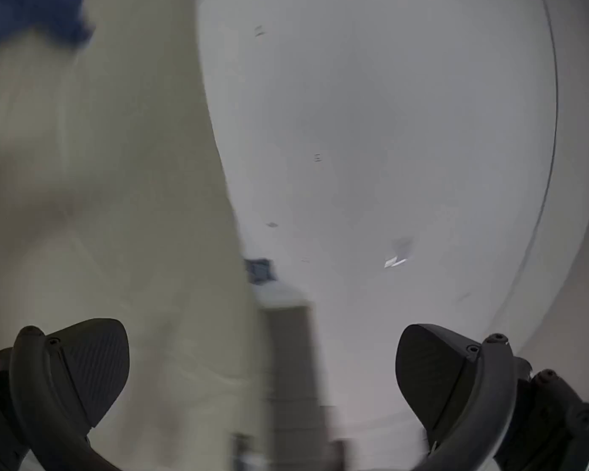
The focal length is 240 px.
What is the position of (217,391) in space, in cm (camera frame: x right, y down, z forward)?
(-19.5, 43.1, 54.8)

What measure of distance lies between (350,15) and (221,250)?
1204mm

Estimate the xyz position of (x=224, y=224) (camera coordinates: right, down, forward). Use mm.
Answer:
(-290, -45, 971)

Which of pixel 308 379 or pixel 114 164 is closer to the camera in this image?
pixel 114 164

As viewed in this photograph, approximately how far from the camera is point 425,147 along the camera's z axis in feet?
3.763

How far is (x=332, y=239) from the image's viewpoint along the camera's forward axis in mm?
1389

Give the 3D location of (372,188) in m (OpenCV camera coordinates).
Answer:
(0.428, -0.245, 1.246)

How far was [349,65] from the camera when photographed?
0.913 meters

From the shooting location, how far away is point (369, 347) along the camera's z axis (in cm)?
202.6

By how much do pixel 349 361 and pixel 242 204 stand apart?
1843 mm

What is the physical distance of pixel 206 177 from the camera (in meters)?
0.788

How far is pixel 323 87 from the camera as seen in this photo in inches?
37.91

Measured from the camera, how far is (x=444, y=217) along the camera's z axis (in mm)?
1383

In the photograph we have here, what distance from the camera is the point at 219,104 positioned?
3.125 ft

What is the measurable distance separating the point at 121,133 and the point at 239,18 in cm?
91.5

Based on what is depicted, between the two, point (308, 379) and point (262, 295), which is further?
point (262, 295)

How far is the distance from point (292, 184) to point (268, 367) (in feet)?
3.071

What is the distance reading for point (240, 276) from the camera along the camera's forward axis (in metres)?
1.091

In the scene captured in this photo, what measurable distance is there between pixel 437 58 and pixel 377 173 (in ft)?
2.416

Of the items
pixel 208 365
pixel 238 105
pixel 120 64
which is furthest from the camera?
pixel 238 105

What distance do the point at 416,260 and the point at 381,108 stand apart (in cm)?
102.2

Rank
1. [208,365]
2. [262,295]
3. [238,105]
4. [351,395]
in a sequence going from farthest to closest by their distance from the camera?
1. [351,395]
2. [262,295]
3. [238,105]
4. [208,365]

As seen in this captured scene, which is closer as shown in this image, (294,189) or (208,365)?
(208,365)
